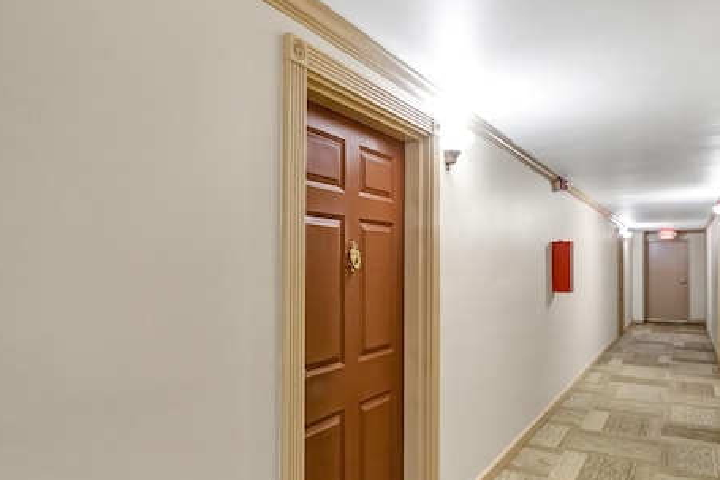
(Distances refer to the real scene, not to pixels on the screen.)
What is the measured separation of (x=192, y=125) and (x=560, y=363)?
15.5 feet

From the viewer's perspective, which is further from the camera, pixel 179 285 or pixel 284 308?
pixel 284 308

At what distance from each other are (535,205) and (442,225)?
6.56 ft

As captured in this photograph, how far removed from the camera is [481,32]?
1943 mm

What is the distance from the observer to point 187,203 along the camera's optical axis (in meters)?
1.34

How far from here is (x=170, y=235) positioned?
1.30m

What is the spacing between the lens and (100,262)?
115cm

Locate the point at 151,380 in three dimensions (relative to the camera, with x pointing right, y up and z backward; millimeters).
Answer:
(-496, -337, -1244)

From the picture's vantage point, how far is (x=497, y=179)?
3421 millimetres

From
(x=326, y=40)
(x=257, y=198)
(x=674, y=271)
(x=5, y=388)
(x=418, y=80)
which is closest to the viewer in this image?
(x=5, y=388)

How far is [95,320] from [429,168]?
1682 mm

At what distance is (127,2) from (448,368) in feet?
7.04

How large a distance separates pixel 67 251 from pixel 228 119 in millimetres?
568

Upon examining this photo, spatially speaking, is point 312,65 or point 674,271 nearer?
point 312,65

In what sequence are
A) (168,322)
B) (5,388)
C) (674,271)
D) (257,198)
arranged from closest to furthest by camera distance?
(5,388) < (168,322) < (257,198) < (674,271)

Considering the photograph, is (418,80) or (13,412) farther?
(418,80)

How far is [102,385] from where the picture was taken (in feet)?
3.75

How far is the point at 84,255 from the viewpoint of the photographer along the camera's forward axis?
1.12 meters

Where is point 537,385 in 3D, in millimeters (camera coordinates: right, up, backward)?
(1479, -1217, -4288)

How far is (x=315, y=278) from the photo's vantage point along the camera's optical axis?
6.30ft

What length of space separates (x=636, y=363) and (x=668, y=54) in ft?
19.8

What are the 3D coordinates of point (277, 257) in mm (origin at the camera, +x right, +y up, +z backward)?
(-250, -55, -1600)

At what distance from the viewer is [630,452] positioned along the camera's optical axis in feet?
12.2
